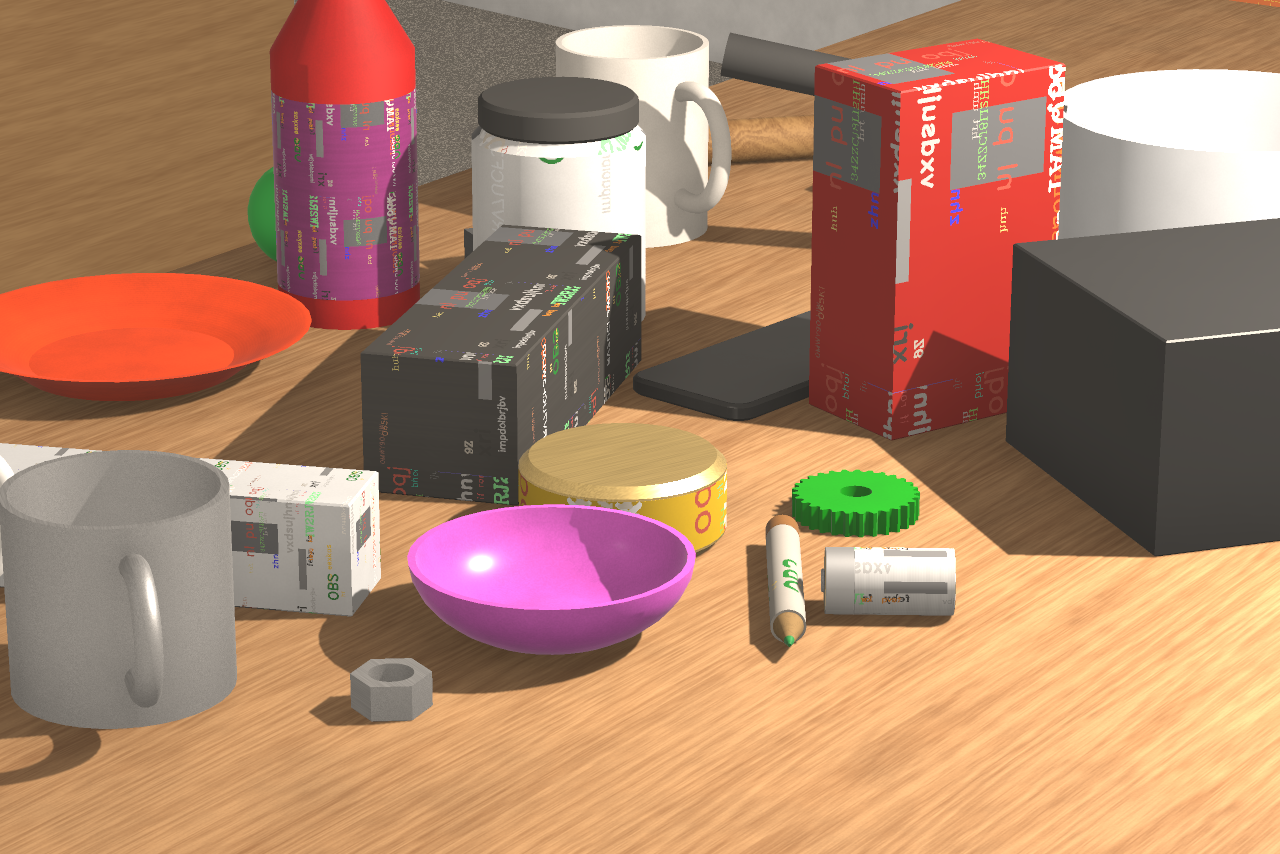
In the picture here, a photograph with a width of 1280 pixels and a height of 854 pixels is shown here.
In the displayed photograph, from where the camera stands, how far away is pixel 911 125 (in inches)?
58.29

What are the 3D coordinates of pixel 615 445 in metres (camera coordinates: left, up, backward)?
(0.010, -0.008, -1.415)

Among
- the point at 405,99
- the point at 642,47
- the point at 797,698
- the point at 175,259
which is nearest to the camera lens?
the point at 797,698

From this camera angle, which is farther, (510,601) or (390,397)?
(390,397)

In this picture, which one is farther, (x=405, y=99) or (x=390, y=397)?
(x=405, y=99)

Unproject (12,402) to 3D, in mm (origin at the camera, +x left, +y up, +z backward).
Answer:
(286, 11, -1573)

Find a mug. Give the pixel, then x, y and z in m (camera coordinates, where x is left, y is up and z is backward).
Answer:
[118,588], at (0.184, -0.057, -1.216)

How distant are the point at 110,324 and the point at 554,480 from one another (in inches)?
14.58

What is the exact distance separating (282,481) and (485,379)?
124 mm

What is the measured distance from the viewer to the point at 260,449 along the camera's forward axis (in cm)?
151.4

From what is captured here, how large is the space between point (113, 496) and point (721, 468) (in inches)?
10.00

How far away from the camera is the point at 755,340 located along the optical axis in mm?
1635

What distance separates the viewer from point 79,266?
13.455 ft

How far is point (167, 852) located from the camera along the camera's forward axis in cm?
114.0

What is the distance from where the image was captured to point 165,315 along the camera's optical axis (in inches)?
65.84

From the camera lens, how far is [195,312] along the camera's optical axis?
167.1 cm

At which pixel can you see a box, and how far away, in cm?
(926,227), 150.2 cm

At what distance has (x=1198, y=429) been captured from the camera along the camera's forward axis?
1.380 metres

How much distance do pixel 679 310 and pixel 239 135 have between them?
2653 mm
